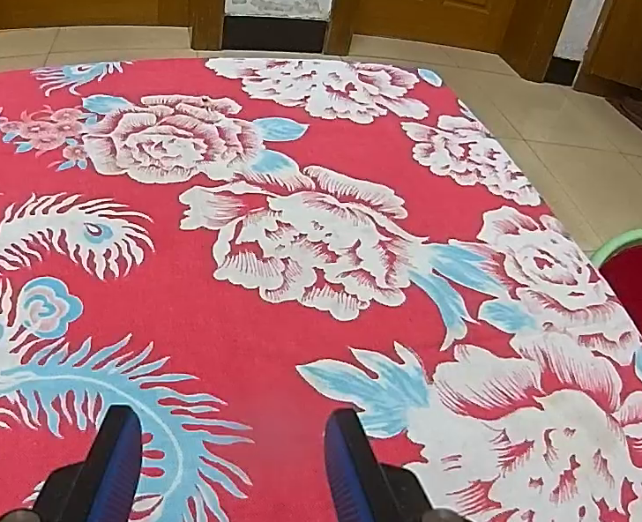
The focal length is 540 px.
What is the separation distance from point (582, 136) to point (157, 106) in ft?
6.053

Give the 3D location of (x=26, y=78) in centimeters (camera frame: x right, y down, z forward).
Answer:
(-23.3, -15.2, 37.5)

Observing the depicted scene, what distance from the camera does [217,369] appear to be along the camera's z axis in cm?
22.6

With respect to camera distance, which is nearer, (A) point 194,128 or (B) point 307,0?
(A) point 194,128

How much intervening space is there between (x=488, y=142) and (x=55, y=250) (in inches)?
13.04

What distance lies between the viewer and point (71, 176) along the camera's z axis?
297mm

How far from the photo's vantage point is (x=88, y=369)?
0.212 metres

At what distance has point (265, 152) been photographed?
13.61 inches

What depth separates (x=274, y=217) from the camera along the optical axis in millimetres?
303

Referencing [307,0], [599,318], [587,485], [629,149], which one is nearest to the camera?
[587,485]

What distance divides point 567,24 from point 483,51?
41.1 cm

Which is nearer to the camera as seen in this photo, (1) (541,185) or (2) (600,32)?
(1) (541,185)

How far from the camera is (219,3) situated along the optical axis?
1.584m

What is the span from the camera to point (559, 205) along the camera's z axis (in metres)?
1.431

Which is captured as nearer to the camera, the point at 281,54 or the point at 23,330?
the point at 23,330

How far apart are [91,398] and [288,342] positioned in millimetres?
91

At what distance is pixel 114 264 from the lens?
0.256 m

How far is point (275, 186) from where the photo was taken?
0.322 meters

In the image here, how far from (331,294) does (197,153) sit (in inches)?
5.29

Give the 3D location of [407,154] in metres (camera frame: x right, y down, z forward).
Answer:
(0.063, -0.075, 0.378)

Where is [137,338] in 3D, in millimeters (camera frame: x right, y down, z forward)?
(-81, 34, 229)

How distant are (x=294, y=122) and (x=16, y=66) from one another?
1523mm

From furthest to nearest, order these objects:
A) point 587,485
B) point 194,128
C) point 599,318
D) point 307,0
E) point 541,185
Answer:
point 307,0, point 541,185, point 194,128, point 599,318, point 587,485
